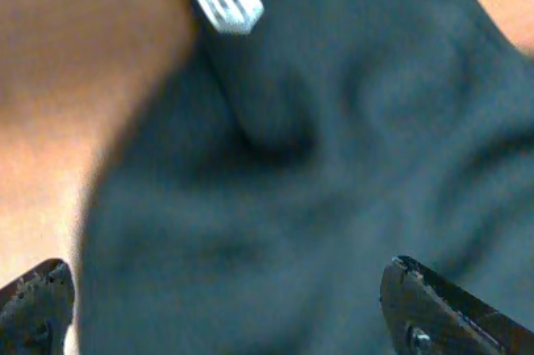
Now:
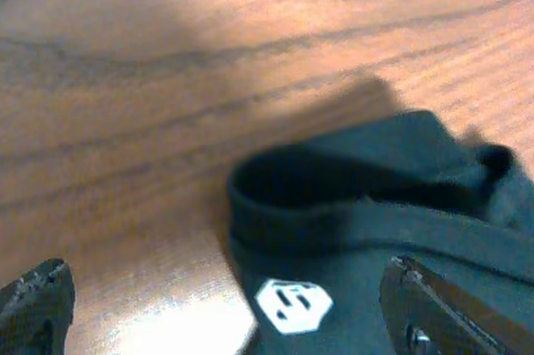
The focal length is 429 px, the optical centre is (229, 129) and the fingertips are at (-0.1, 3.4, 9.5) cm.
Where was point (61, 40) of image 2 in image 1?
out of view
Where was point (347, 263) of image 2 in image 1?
out of view
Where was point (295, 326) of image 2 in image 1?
[230, 28]
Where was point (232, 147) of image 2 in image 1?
out of view
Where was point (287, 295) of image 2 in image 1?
out of view
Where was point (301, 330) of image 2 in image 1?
[235, 32]
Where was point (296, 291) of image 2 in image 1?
out of view
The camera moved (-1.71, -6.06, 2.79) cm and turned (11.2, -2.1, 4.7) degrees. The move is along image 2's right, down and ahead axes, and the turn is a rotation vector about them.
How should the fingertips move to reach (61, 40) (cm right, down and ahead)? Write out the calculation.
Match in image 1: out of view, so can't triangulate
Depth by eye ≈ 12.4 cm
Right of the camera = (x − centre x) × depth / focal length = (61 − 229) × 12.4 / 429 = -4.9 cm
Down from the camera = (y − centre y) × depth / focal length = (40 − 129) × 12.4 / 429 = -2.6 cm
Offset = (right, down, depth) − fingertips = (-4.9, -2.6, 12.4) − (-0.1, 3.4, 9.5) = (-4.8, -6.0, 2.9) cm
Would closing now pinch that exact spot? no
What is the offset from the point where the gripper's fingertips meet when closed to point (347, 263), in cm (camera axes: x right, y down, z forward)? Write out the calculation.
Match in image 1: out of view, so can't triangulate
Depth by eye ≈ 12.5 cm
Right of the camera = (x − centre x) × depth / focal length = (347 − 229) × 12.5 / 429 = 3.4 cm
Down from the camera = (y − centre y) × depth / focal length = (263 − 129) × 12.5 / 429 = 3.9 cm
Offset = (right, down, depth) − fingertips = (3.4, 3.9, 12.5) − (-0.1, 3.4, 9.5) = (3.5, 0.5, 3.0) cm
Would closing now pinch that exact spot? no
